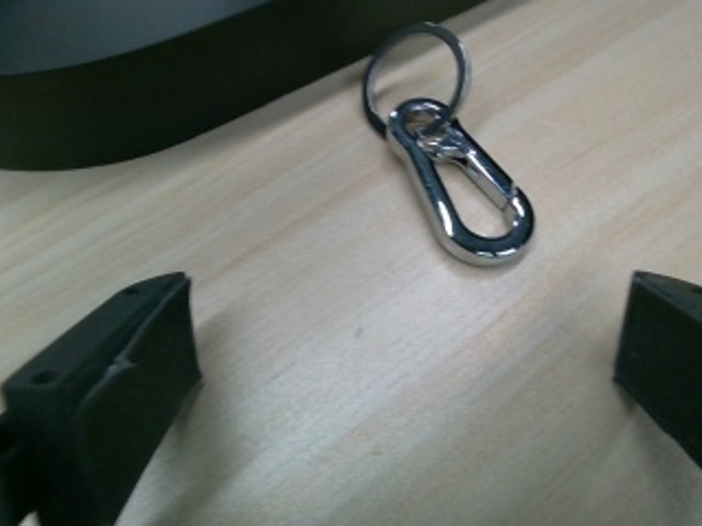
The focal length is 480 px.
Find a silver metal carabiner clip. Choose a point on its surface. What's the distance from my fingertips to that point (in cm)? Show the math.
Where the fingertips would meet: pixel (400, 294), depth ≈ 11.4 cm
Silver metal carabiner clip: pixel (426, 147), depth ≈ 12.1 cm
Ahead = object depth - fingertip depth = 12.1 - 11.4 = 0.7 cm
Right of the fingertips ≈ 0.7 cm
Down from the fingertips ≈ -3.7 cm
Straight-line distance = √(ahead² + right² + down²) = √(0.7² + 0.7² + (-3.7)²) = 3.8 cm
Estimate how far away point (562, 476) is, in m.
0.091
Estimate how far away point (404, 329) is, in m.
0.104
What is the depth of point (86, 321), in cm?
6.9
